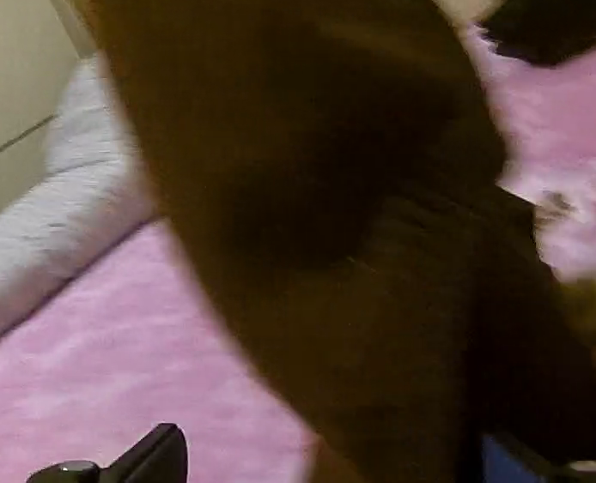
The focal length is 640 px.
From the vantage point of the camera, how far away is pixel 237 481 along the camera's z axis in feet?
1.115

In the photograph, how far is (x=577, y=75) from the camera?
0.636 metres

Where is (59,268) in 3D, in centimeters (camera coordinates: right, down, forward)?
(-34.1, 3.6, 86.8)

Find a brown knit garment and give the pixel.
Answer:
(293, 146)

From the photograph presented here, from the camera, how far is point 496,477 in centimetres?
10.9

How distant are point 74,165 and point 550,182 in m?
1.032

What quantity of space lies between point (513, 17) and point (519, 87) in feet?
0.384

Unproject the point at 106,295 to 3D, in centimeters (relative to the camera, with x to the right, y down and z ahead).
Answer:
(-23.8, 6.5, 76.4)

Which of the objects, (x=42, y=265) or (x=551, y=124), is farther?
(x=42, y=265)

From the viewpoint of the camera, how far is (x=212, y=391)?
1.464 ft

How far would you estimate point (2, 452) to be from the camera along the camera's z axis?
50.5cm

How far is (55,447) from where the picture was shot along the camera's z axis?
474 mm

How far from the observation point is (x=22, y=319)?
2.713 feet

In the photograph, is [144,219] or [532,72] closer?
[532,72]

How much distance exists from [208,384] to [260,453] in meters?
0.111

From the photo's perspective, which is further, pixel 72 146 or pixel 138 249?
pixel 72 146

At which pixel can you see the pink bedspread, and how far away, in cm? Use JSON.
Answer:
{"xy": [69, 369], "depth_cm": 60.5}

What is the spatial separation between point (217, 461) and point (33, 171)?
182.2cm

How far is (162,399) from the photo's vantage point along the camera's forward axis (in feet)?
1.530
